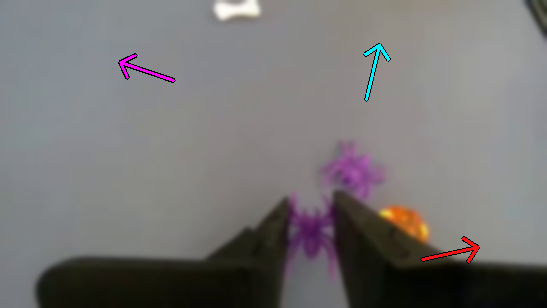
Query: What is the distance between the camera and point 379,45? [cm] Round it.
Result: 17
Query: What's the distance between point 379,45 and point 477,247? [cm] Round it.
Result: 12
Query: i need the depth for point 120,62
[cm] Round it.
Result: 13
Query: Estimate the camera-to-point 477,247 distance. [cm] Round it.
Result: 13
